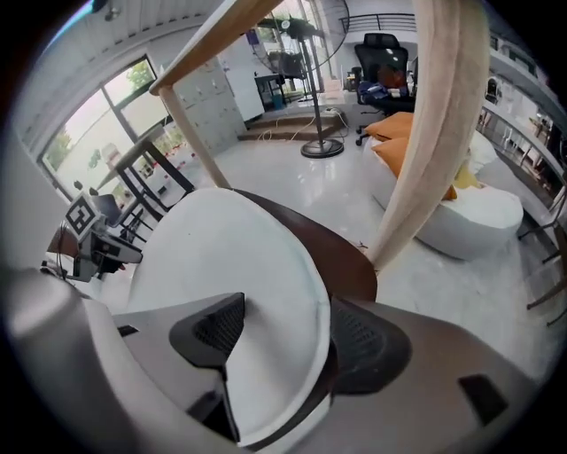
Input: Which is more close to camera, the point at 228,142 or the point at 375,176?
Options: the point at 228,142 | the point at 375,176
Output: the point at 375,176
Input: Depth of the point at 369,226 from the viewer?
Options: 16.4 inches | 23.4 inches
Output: 23.4 inches
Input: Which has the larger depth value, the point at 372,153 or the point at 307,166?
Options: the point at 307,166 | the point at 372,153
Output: the point at 307,166
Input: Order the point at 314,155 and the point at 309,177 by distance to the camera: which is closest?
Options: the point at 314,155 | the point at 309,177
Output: the point at 309,177
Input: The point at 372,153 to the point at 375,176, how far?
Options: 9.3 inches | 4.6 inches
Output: 4.6 inches
